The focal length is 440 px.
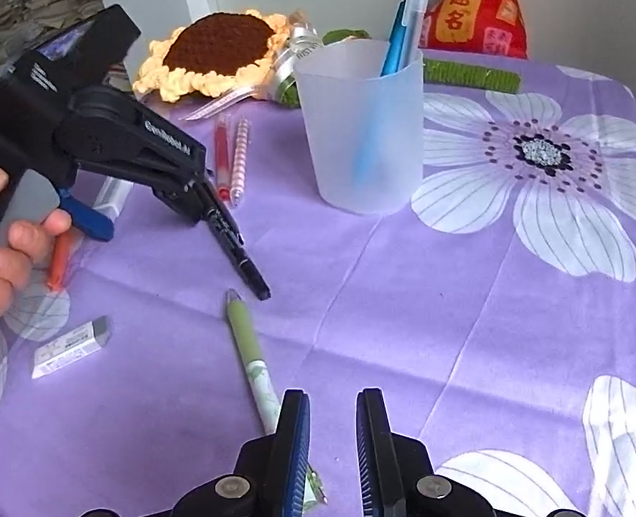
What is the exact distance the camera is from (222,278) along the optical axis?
26.1cm

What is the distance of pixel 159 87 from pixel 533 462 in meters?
0.452

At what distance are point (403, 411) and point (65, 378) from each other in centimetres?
19.1

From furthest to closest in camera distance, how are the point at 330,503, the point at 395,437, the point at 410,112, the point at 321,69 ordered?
the point at 321,69 > the point at 410,112 > the point at 330,503 > the point at 395,437

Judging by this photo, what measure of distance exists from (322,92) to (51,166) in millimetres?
143

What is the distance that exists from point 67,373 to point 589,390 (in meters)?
0.280

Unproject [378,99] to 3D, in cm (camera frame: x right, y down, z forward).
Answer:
(3.1, -8.4, 22.1)

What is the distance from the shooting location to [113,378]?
219mm

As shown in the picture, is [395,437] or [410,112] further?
[410,112]

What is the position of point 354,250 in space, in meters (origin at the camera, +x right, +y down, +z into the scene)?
(0.021, -0.005, 0.260)

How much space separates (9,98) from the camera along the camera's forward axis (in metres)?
0.134

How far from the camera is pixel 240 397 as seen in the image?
201 mm

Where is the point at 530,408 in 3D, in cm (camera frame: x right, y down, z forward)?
(9.3, 6.5, 17.1)

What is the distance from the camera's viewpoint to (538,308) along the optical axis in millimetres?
209

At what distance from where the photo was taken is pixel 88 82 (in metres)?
0.180

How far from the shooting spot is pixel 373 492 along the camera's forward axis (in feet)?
0.245

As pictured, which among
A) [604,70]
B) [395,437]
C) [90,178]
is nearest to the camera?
[395,437]

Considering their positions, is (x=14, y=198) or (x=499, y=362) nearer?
(x=14, y=198)

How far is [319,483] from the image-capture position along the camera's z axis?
0.165 m

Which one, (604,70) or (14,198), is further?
(604,70)

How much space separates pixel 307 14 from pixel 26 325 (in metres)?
0.683

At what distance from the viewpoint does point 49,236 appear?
0.185m

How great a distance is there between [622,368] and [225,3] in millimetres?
860
